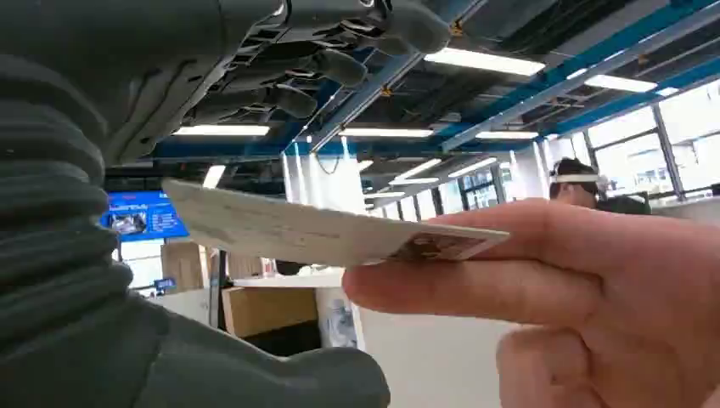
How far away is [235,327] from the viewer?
0.86m
